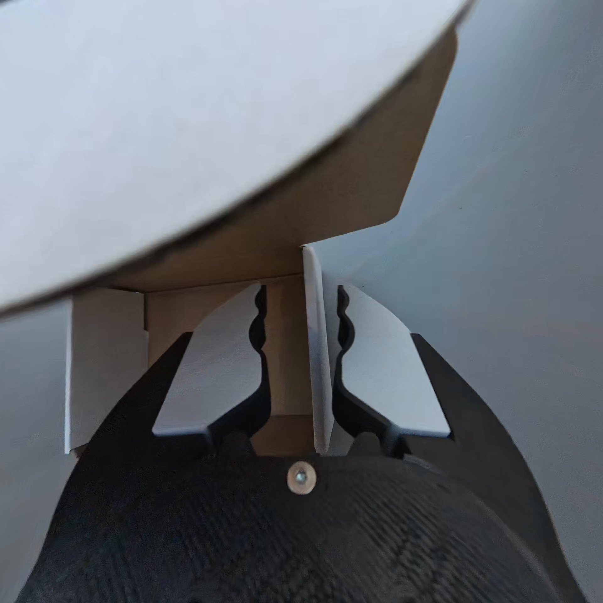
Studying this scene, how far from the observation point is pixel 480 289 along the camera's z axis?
164 millimetres

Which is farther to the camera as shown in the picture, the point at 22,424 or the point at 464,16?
the point at 22,424

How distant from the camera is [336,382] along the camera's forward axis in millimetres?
74

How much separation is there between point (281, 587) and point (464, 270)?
18.1 cm

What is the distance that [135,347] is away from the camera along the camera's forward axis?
19.5cm

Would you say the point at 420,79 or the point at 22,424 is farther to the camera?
the point at 22,424

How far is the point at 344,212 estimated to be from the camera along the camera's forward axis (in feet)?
0.313

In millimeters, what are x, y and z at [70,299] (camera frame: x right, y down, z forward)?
(-143, -1, 156)

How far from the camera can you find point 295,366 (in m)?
0.181

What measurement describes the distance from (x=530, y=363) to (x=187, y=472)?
0.636 ft

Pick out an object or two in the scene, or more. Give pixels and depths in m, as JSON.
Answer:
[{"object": "white lid", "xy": [163, 130], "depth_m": 0.036}, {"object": "white side wall", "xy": [316, 352], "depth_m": 0.125}]

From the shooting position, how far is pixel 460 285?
166 millimetres

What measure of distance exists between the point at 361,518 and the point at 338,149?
7.6 centimetres

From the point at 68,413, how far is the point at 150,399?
5.15 inches

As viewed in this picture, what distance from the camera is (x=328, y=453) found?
0.569 ft

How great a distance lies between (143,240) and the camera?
0.035 m

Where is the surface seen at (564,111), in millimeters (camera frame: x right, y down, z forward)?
(169, -122, 162)

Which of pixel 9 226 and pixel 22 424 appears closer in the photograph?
pixel 9 226
